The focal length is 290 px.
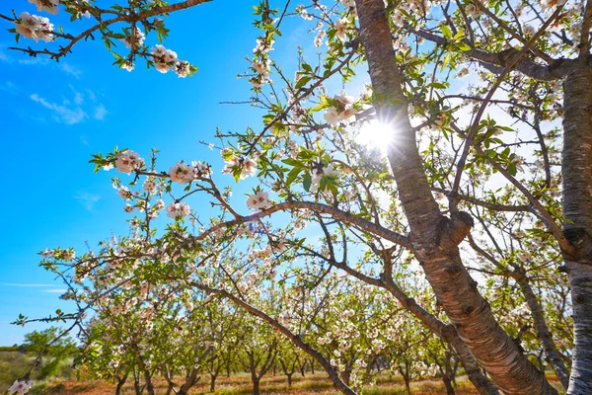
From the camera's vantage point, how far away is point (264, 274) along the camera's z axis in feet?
14.2

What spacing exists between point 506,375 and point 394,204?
3.11 m

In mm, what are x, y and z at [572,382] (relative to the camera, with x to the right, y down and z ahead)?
(1325, 886, 1370)

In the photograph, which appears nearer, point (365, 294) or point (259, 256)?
point (259, 256)

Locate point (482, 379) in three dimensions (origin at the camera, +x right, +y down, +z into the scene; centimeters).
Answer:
(135, 131, 206)

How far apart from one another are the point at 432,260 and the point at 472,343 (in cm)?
45

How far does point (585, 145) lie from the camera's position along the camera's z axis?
2062mm

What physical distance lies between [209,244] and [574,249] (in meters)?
3.14

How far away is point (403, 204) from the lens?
146cm

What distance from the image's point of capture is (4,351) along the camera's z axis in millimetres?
35156

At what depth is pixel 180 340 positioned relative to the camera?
977 cm

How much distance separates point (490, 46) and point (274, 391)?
2348 cm

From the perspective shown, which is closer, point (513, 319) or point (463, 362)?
point (463, 362)

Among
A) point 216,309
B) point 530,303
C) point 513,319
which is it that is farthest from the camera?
point 216,309

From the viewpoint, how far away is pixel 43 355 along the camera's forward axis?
2.02 m

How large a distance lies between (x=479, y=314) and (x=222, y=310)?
35.1 feet

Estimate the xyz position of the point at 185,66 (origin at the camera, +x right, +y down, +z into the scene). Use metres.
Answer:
(-1.11, -1.30, 2.85)

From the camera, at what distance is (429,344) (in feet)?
41.1

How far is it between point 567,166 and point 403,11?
5.32 feet

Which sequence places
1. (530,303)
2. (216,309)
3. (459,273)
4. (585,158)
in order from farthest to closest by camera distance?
1. (216,309)
2. (530,303)
3. (585,158)
4. (459,273)

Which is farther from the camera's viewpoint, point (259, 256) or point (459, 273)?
point (259, 256)

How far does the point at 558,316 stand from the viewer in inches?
222

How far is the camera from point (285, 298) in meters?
5.28
